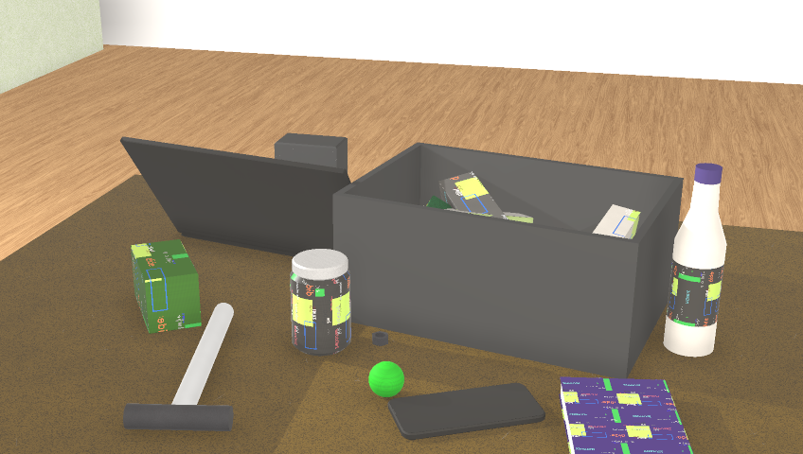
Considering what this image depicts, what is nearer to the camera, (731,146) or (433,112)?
(731,146)

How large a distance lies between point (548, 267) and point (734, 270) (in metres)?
0.444

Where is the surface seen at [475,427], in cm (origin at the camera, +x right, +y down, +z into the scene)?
(7.8, 21.0, 111.4)

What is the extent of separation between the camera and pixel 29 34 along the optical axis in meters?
5.418

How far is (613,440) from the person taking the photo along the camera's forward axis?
1061mm

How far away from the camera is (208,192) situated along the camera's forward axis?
1.504 meters

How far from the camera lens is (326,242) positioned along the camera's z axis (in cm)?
150.2

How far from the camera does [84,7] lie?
597.6cm

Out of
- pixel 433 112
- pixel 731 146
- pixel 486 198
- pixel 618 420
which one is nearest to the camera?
pixel 618 420

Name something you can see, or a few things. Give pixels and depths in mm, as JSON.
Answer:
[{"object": "jar", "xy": [320, 302], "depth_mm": 1242}, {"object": "hammer", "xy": [189, 390], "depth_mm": 1144}]

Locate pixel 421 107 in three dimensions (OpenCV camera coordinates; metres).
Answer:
(0.096, -0.566, 5.010)

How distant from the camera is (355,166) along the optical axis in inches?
162.28

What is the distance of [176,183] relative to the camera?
151.5cm

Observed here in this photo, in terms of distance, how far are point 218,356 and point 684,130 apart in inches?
146.90

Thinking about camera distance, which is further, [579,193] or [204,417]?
[579,193]

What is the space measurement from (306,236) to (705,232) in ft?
1.845

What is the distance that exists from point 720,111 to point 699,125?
1.012ft

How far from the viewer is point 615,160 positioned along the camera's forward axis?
166.69 inches
